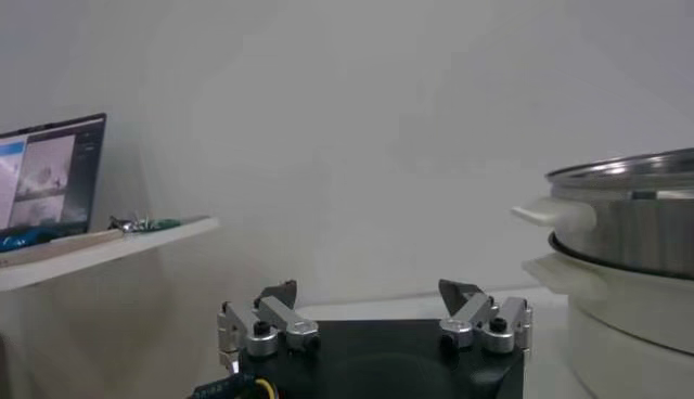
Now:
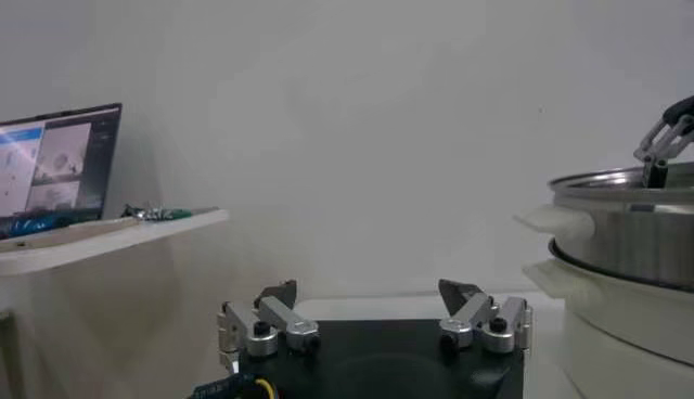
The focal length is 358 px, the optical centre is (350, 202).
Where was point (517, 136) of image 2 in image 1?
[510, 130]
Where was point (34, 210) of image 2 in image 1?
[17, 227]
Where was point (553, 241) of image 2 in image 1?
[553, 234]
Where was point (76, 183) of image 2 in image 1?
[60, 197]
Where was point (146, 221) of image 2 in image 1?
[133, 233]
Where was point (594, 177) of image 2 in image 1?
[593, 168]
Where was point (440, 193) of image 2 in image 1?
[435, 191]
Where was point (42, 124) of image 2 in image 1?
[25, 138]
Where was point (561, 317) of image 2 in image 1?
[564, 313]
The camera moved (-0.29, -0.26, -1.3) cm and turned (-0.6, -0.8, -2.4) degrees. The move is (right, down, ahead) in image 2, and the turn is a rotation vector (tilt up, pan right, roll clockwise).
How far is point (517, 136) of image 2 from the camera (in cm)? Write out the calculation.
In image 1: (510, 130)
Lens distortion: small
With the camera's turn undone = (510, 130) rotated by (0.6, 0.8, 2.4) degrees = (519, 133)
Parallax in y = 133 - 136 = -3 px, too small to triangulate
Depth: about 62.9 cm
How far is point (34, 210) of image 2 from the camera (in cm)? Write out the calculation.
In image 1: (17, 227)
Lens distortion: small
With the camera's turn undone = (17, 227) rotated by (0.6, 0.8, 2.4) degrees = (26, 209)
Parallax in x = 26 - 34 = -8 px, too small to triangulate
Depth: about 71.5 cm
